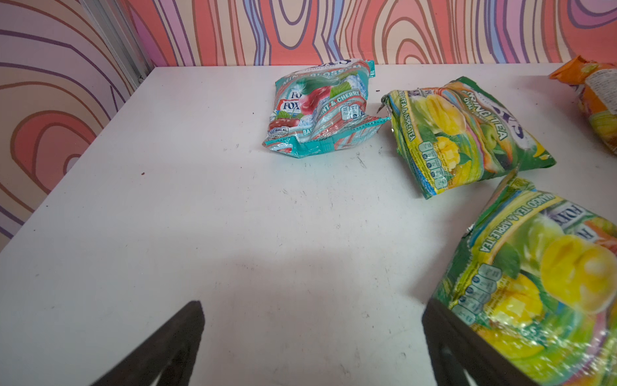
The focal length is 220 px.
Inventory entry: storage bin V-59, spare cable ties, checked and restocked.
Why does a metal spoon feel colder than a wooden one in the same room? Metal conducts heat away from your hand faster than wood does.
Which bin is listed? V-59
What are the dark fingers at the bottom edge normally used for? Gripping objects
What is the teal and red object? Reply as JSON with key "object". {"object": "plastic pouch"}
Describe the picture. Several colorful, shiny packets lie on a pale surface edged by a swirly patterned fabric, with two dark gripper fingers at the bottom.
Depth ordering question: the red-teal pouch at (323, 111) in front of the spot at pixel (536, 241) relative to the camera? no
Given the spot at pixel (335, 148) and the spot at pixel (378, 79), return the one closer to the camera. spot at pixel (335, 148)
